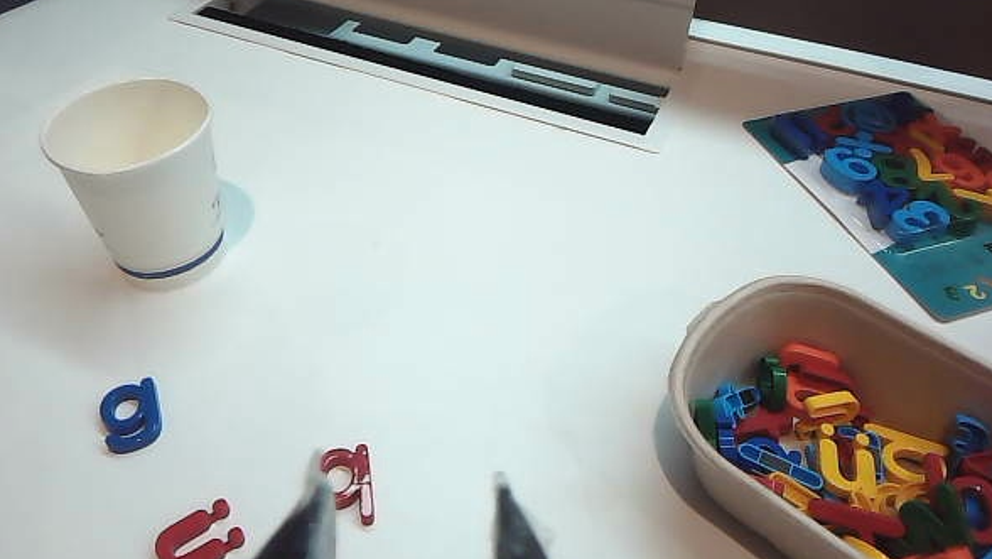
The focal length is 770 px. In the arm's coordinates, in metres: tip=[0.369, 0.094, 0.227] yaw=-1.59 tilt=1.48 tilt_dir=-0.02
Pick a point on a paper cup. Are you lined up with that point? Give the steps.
Paper cup: pixel (130, 142)
Where the gripper would land if lowered vertically: below the picture
Error right in the picture ≈ -0.172 m
Error up in the picture ≈ 0.271 m
Picture right, in the arm's axes = (cos(yaw), sin(yaw)) = (cos(-1.59), sin(-1.59)) = (-0.019, -1.000)
Picture up, in the arm's axes = (-sin(yaw), cos(yaw)) = (1.000, -0.019)
Move = error right * picture right + error up * picture up = -0.172 * (-0.019, -1.000) + 0.271 * (1.000, -0.019) = (0.274, 0.167) m
Target = tip + move = (0.369, 0.094) + (0.274, 0.167) = (0.643, 0.261) m
Length of the move = sqrt(0.274^2 + 0.167^2) = 0.321 m
Lined up (within 0.02 m)? 0.321 >= 0.02, so no
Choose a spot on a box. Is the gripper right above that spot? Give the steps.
Box: pixel (915, 382)
Where the gripper would land if lowered vertically: below the picture
Error right in the picture ≈ 0.184 m
Error up in the picture ≈ 0.156 m
Picture right, in the arm's axes = (cos(yaw), sin(yaw)) = (cos(-1.59), sin(-1.59)) = (-0.019, -1.000)
Picture up, in the arm's axes = (-sin(yaw), cos(yaw)) = (1.000, -0.019)
Move = error right * picture right + error up * picture up = 0.184 * (-0.019, -1.000) + 0.156 * (1.000, -0.019) = (0.153, -0.187) m
Target = tip + move = (0.369, 0.094) + (0.153, -0.187) = (0.522, -0.093) m
Length of the move = sqrt(0.153^2 + (-0.187)^2) = 0.242 m
Lined up (within 0.02 m)? 0.242 >= 0.02, so no
